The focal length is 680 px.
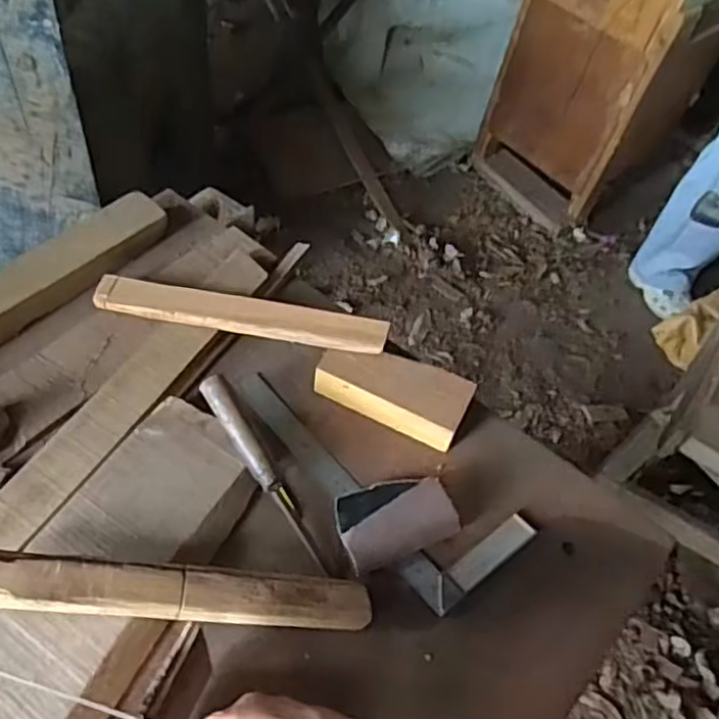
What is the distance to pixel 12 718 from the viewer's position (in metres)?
0.460

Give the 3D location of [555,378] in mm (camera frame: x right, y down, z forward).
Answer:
(480, 51, 1783)

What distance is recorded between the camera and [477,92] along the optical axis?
2.284 metres

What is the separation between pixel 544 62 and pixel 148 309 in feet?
5.051

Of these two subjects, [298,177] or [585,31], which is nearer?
[585,31]

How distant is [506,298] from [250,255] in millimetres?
1251

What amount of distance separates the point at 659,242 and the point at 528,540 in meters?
1.472

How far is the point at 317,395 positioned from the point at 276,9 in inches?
83.97

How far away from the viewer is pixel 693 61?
6.037 feet

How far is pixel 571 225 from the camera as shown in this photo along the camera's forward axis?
80.89 inches

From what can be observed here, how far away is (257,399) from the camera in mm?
691

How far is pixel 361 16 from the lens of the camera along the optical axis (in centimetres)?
226.0

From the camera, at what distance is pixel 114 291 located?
711mm

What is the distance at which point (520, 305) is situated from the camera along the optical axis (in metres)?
1.918

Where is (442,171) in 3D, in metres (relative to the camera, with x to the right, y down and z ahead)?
(0.249, -0.585, 2.209)

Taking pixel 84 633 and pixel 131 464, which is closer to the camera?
pixel 84 633

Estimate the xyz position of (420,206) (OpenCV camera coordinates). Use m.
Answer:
(0.172, -0.454, 2.105)

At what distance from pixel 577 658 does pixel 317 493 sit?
26.0cm

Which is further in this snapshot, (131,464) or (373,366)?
(373,366)

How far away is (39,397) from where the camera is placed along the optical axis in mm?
653

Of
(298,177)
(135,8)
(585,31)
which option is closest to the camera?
(135,8)

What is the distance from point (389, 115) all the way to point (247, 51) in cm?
55.9

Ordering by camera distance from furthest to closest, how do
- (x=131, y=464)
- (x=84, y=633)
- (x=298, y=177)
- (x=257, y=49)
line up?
(x=257, y=49), (x=298, y=177), (x=131, y=464), (x=84, y=633)
